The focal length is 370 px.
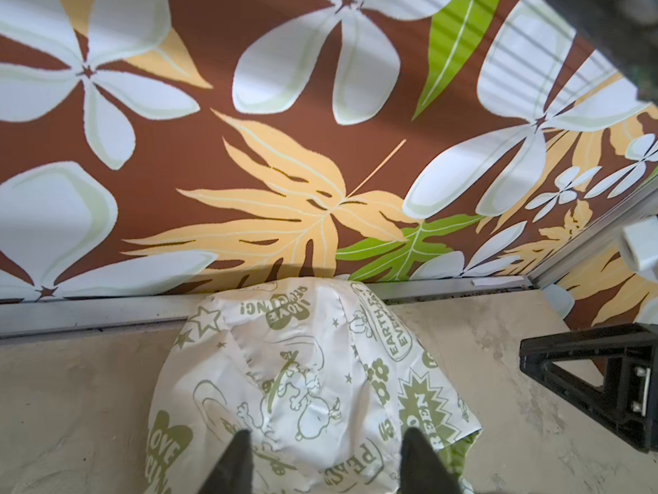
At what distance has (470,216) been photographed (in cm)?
42.4

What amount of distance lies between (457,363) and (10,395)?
386 mm

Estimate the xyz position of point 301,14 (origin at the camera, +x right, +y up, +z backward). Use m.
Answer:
(-0.013, 0.108, -0.183)

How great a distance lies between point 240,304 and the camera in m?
0.269

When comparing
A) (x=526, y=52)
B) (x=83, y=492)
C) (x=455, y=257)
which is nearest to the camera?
(x=83, y=492)

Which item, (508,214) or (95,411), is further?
(508,214)

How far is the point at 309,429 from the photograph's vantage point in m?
0.223

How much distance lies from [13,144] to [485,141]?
0.327 metres

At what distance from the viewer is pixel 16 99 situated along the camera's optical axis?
6.50 inches

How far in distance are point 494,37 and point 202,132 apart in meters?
0.193

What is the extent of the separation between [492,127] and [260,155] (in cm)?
19.9

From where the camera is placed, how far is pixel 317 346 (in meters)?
0.270

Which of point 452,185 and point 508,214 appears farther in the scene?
point 508,214

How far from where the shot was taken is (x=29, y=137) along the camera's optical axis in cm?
18.0

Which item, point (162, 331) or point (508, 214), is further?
point (508, 214)

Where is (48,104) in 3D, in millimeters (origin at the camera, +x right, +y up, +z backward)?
(-131, 62, -172)

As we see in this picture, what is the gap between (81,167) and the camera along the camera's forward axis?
20.2 centimetres

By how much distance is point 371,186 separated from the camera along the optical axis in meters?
0.314

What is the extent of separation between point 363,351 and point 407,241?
15.5cm

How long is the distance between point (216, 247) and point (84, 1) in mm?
177

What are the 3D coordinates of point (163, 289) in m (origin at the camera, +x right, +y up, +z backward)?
(-0.139, -0.033, -0.312)

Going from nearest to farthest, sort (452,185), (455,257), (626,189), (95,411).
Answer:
1. (95,411)
2. (452,185)
3. (455,257)
4. (626,189)

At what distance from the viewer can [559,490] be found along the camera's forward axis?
381mm
